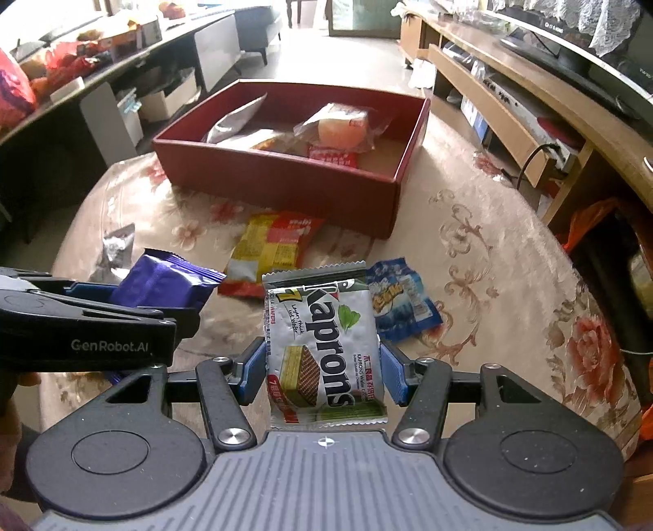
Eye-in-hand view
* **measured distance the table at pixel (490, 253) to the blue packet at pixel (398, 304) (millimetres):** 118
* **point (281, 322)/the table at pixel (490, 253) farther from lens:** table at pixel (490, 253)
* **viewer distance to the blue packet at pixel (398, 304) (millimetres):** 223
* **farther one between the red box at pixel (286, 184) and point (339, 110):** point (339, 110)
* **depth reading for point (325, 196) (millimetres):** 257
